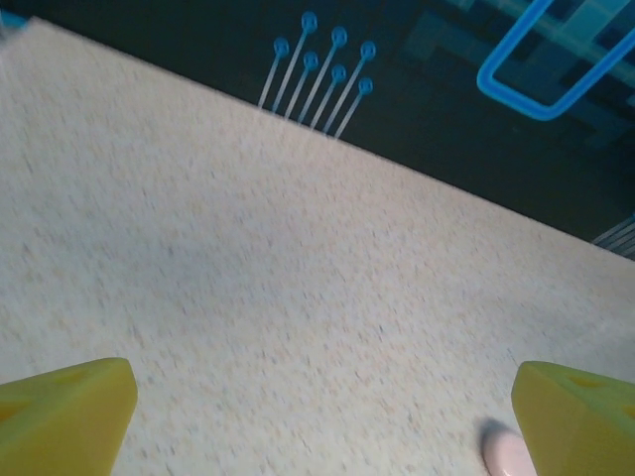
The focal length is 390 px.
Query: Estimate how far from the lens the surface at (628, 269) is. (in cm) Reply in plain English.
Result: The range from the camera to the surface at (628, 269) is 67.4 cm.
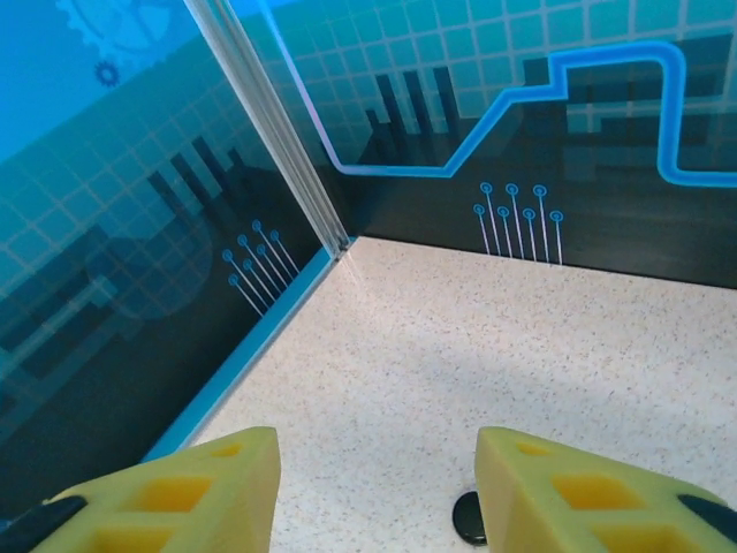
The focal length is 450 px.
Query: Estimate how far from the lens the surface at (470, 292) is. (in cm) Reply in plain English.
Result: The range from the camera to the surface at (470, 292) is 66.6 cm.
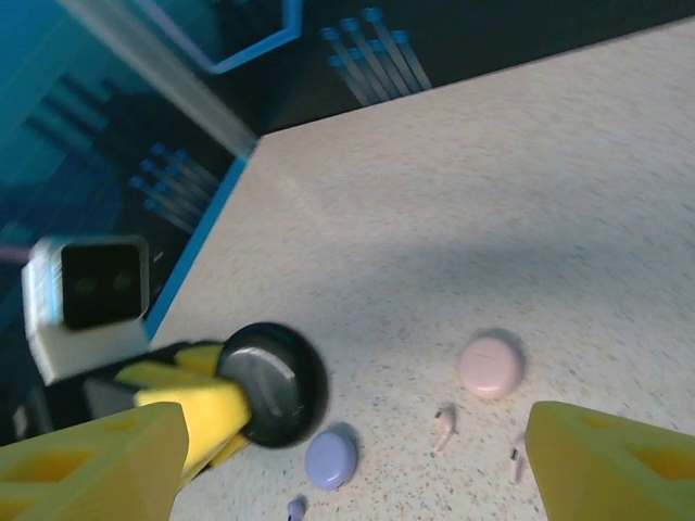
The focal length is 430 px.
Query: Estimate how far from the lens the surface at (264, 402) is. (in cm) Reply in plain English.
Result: The range from the camera to the surface at (264, 402) is 15.6 cm.
